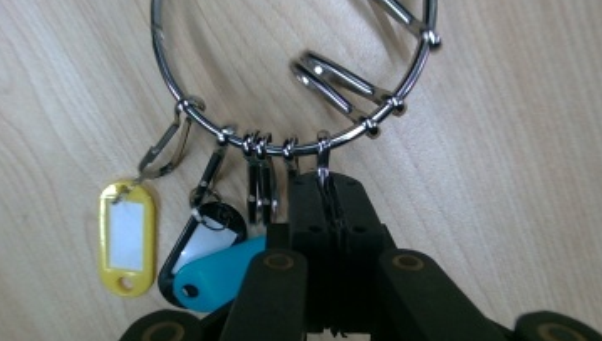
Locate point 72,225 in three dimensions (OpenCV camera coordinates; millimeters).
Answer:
(-87, 21, 136)

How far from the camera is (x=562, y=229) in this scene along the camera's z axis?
0.435 feet

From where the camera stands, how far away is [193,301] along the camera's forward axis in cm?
13.6

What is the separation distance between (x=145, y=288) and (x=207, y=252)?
0.03m

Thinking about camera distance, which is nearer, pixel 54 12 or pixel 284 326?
pixel 284 326

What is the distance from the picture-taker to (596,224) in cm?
13.2

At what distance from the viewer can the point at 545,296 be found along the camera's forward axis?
0.453 ft

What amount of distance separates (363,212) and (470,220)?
6.6cm

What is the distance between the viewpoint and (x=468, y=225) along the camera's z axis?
13.4 cm

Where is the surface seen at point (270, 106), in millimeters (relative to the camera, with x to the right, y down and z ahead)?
(-11, -22, 127)

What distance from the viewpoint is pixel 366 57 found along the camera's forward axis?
0.12 m

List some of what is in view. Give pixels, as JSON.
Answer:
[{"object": "key ring", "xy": [289, 71]}]

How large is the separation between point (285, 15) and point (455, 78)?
6.0cm

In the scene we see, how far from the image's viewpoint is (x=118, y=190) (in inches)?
5.16

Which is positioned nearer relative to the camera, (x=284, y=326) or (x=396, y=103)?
(x=284, y=326)

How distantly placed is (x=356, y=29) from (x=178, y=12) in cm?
6.0

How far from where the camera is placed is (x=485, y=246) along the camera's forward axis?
135mm
